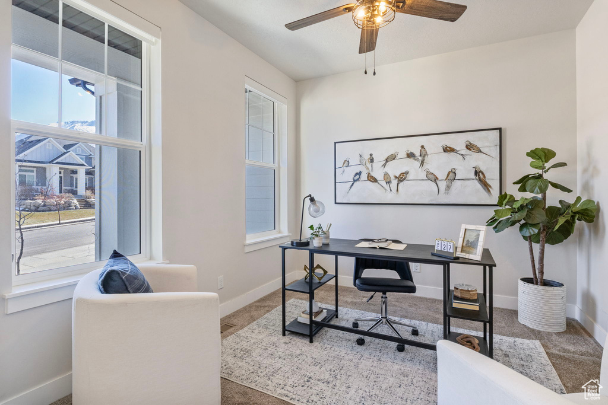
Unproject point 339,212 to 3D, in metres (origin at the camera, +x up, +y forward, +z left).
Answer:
(-0.14, 3.97, -0.47)

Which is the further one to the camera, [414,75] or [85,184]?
[414,75]

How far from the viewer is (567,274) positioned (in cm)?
290

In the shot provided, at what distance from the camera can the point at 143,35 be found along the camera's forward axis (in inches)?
89.0

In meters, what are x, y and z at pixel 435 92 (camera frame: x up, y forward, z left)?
(1.29, 3.44, -1.53)

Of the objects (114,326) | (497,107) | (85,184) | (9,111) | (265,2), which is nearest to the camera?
(114,326)

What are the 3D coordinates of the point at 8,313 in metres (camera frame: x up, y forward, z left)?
(-0.58, 1.54, 1.54)

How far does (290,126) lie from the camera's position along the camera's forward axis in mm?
4137

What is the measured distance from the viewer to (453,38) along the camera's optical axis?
304 centimetres

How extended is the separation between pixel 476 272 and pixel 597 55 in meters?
2.21

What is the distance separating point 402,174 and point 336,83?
154 cm

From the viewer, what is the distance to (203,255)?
2727 mm

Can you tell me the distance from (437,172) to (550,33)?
5.54 ft

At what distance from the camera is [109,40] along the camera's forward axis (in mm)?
2129

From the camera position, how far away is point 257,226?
12.0 feet

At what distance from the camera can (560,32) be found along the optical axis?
292cm

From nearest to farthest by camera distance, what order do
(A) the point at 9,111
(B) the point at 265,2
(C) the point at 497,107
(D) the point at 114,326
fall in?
(D) the point at 114,326 < (A) the point at 9,111 < (B) the point at 265,2 < (C) the point at 497,107

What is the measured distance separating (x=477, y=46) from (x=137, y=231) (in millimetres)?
3860

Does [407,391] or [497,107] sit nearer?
[407,391]

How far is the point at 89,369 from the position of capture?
1232 mm

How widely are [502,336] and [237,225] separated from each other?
2624 mm

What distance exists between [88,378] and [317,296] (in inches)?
99.8

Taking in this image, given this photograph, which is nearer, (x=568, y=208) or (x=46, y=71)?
(x=46, y=71)
